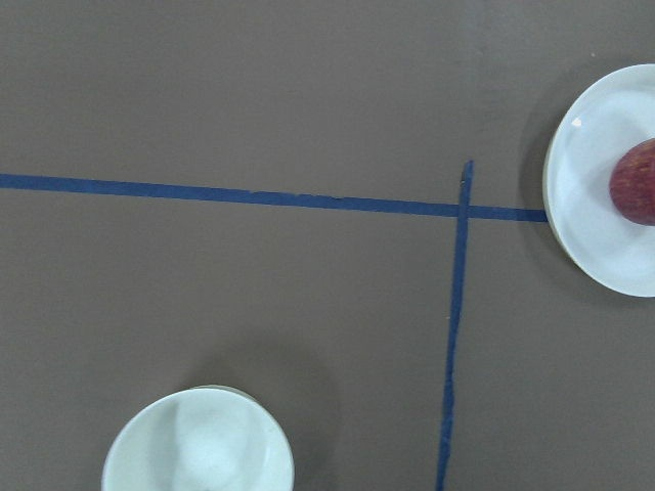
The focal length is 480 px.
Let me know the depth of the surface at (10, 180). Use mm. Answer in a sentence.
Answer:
I'd say 341 mm.
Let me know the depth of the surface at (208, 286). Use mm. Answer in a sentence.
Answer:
I'd say 359 mm.
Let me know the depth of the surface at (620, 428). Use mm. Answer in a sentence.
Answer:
I'd say 397 mm.
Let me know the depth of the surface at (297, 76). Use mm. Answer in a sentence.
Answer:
I'd say 369 mm.
